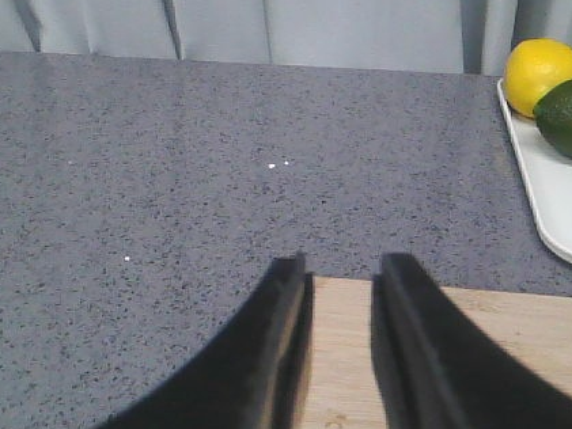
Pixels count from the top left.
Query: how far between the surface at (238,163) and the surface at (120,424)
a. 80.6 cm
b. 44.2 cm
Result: b. 44.2 cm
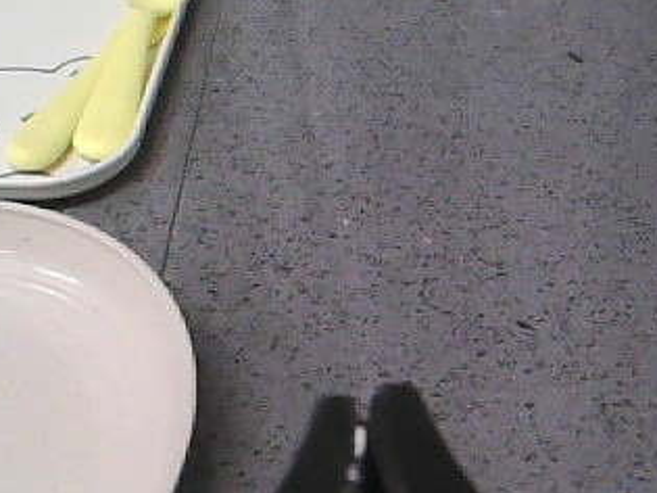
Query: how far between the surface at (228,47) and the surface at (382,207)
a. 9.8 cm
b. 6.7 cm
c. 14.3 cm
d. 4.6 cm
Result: c. 14.3 cm
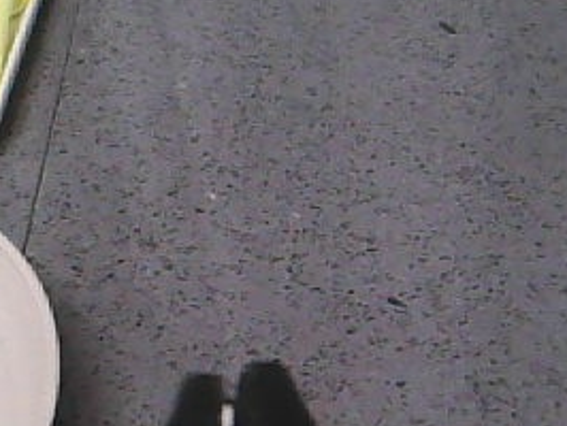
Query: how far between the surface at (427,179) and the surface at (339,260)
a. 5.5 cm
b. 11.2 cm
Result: a. 5.5 cm
